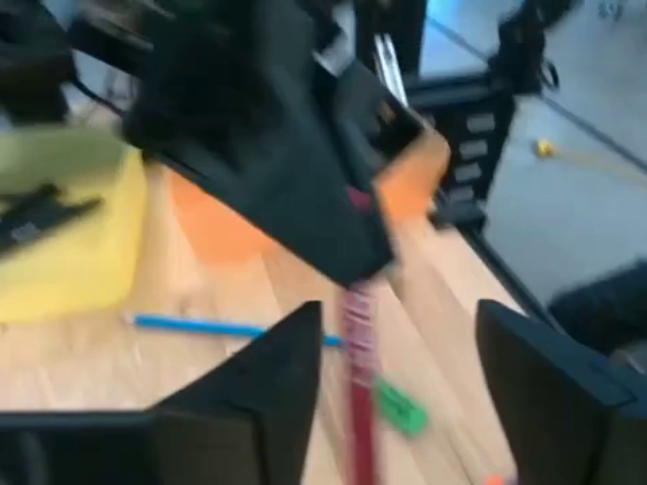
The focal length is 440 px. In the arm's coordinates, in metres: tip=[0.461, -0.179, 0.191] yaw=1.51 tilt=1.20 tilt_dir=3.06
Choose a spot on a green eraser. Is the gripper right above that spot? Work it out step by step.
Green eraser: at (402, 411)
Going straight down, the gripper lands: below the picture
Error right in the picture ≈ 0.025 m
Error up in the picture ≈ 0.077 m
Picture right, in the arm's axes = (cos(yaw), sin(yaw)) = (cos(1.51), sin(1.51)) = (0.061, 0.998)
Picture up, in the arm's axes = (-sin(yaw), cos(yaw)) = (-0.998, 0.061)
Move = error right * picture right + error up * picture up = 0.025 * (0.061, 0.998) + 0.077 * (-0.998, 0.061) = (-0.075, 0.030) m
New position = tip + move = (0.461, -0.179) + (-0.075, 0.030) = (0.386, -0.149) m
Distance to move = sqrt((-0.075)^2 + 0.030^2) = 0.081 m
Lined up (within 0.02 m)? 0.081 >= 0.02, so no
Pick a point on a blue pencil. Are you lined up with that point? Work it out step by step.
Blue pencil: at (162, 322)
Going straight down, the gripper lands: below the picture
Error right in the picture ≈ -0.154 m
Error up in the picture ≈ 0.143 m
Picture right, in the arm's axes = (cos(yaw), sin(yaw)) = (cos(1.51), sin(1.51)) = (0.061, 0.998)
Picture up, in the arm's axes = (-sin(yaw), cos(yaw)) = (-0.998, 0.061)
Move = error right * picture right + error up * picture up = -0.154 * (0.061, 0.998) + 0.143 * (-0.998, 0.061) = (-0.152, -0.145) m
New position = tip + move = (0.461, -0.179) + (-0.152, -0.145) = (0.309, -0.324) m
Distance to move = sqrt((-0.152)^2 + (-0.145)^2) = 0.210 m
Lined up (within 0.02 m)? 0.210 >= 0.02, so no
